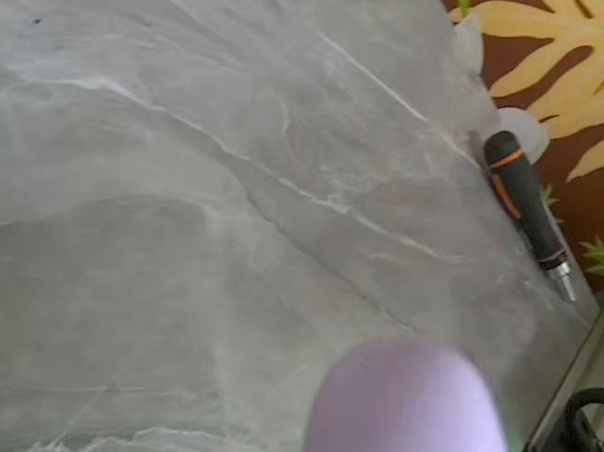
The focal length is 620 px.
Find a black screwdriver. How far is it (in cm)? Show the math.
Position in the image: (511, 171)
Edge pixels: (495, 133), (566, 300)
Size in the image = sqrt((566 - 495)**2 + (300 - 133)**2) = 181 px
Real size ~ 15.5 cm
Depth = focal length * real size / size in the image = 620 * 15.5 / 181 = 53.1 cm
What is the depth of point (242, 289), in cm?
30.7
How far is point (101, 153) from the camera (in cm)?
27.8
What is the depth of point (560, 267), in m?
0.548
